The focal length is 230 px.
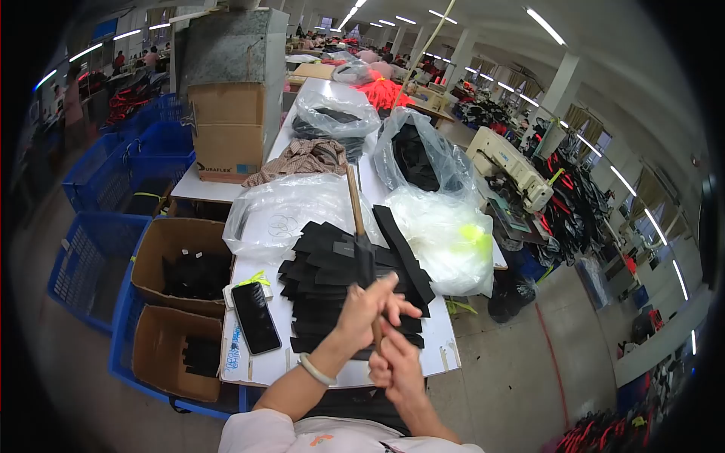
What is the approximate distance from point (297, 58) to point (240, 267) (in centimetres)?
344.0

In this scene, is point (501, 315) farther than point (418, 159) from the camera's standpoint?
Yes

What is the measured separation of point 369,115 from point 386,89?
3.914 feet

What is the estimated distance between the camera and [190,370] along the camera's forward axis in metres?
0.730

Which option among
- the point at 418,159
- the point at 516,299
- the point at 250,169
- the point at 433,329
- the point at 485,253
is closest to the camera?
the point at 433,329

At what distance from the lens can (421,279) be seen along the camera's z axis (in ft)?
1.843

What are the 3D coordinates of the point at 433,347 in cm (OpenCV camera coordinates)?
(18.3, 30.4, 54.4)

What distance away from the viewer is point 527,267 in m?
1.512

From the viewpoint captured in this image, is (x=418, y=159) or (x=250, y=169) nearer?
(x=250, y=169)

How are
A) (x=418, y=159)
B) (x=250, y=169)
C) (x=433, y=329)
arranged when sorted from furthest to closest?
(x=418, y=159) > (x=250, y=169) > (x=433, y=329)

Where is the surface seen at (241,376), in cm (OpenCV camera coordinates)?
(-25.9, 30.3, 36.7)

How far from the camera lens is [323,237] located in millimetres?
562

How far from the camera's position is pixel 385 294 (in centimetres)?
31.2

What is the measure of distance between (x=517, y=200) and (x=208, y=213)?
1473 millimetres

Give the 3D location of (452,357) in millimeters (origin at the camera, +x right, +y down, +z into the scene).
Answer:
(240, 340, 533)

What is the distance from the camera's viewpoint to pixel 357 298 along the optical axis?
301 millimetres

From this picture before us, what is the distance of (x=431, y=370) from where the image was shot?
0.501 m

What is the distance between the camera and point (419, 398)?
27.3 centimetres

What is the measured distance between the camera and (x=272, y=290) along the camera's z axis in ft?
1.714

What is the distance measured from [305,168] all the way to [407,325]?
0.647m

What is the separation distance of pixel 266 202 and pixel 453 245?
0.589 meters

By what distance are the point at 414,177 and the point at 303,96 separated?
66.6cm

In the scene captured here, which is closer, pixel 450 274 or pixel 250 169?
pixel 450 274
